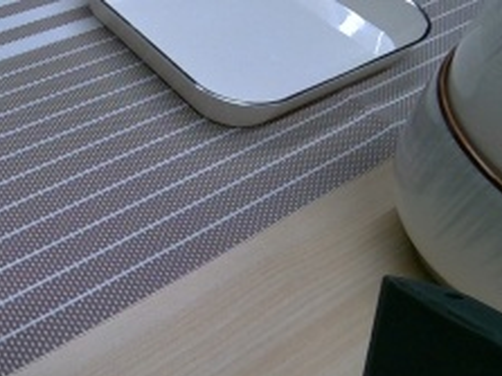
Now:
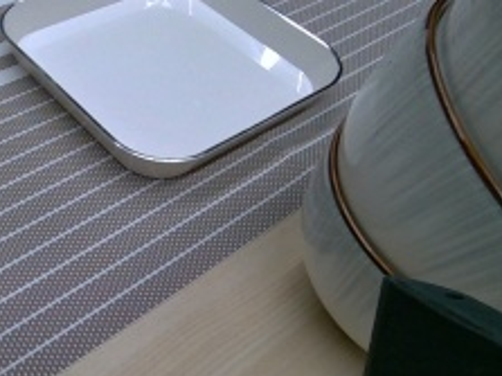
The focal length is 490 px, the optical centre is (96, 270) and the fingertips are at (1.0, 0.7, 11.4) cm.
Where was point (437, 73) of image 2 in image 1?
out of view
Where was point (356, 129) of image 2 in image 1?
[470, 54]
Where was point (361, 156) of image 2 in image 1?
[478, 77]
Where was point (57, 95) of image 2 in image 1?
[134, 43]
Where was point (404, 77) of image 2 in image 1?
out of view
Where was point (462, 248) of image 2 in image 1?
out of view
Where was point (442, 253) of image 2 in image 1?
out of view
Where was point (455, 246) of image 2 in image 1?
out of view
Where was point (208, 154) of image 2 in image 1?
[289, 102]
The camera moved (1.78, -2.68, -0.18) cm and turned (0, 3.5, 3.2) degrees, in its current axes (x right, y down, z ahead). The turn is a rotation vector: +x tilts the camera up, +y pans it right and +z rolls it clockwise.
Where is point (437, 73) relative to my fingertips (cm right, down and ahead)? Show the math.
Same point in image 1: out of view, so can't triangulate
Depth ≈ 11.9 cm
Right of the camera = (x - centre x) × depth / focal length = (437 - 96) × 11.9 / 490 = 8.3 cm
Down from the camera = (y - centre y) × depth / focal length = (73 - 270) × 11.9 / 490 = -4.8 cm
From the fingertips = (right, down, depth) - fingertips = (8.3, -4.8, 11.9) - (1.0, 0.7, 11.4) = (7.3, -5.5, 0.5) cm
Between the fingers? no
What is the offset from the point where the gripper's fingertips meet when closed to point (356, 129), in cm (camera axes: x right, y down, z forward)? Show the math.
Same point in image 1: (470, 54)
Lens distortion: small
With the camera's turn undone = (470, 54) rotated by (0, -3.5, -3.2) degrees = (413, 44)
Disparity in y = 44 - 129 = -85 px
Pixels from centre = 44 - 270 = -226 px
Depth = (focal length × move down - pixels from centre × move ahead) / disparity = (490 × (-2.68) - (-226) × (-0.18)) / (-85) = (-1313.2 - 40.68) / (-85) = -1353.88 / (-85) = 15.9 cm
Right of the camera = (x - centre x) × depth / focal length = (356 - 96) × 15.9 / 490 = 8.4 cm
Down from the camera = (y - centre y) × depth / focal length = (129 - 270) × 15.9 / 490 = -4.6 cm
From the fingertips = (right, down, depth) - fingertips = (8.4, -4.6, 15.9) - (1.0, 0.7, 11.4) = (7.4, -5.3, 4.5) cm
Between the fingers? no
